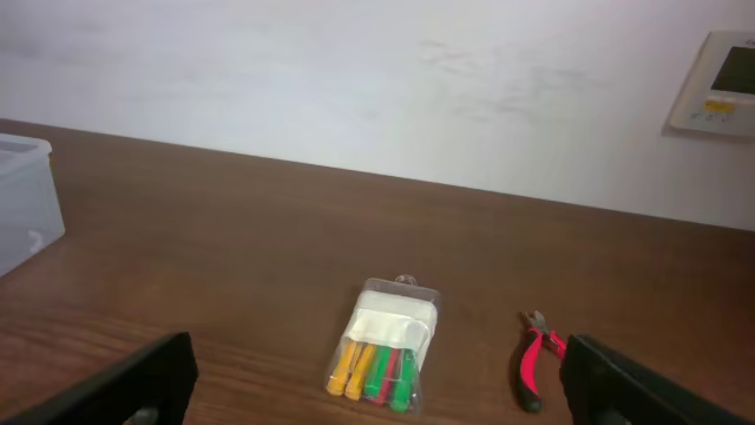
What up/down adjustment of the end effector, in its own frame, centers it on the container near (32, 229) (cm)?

9.5 cm down

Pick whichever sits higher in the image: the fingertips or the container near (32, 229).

the container near (32, 229)

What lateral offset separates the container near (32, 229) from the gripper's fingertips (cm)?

32.8 cm to the left

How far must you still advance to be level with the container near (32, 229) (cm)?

24.8 cm

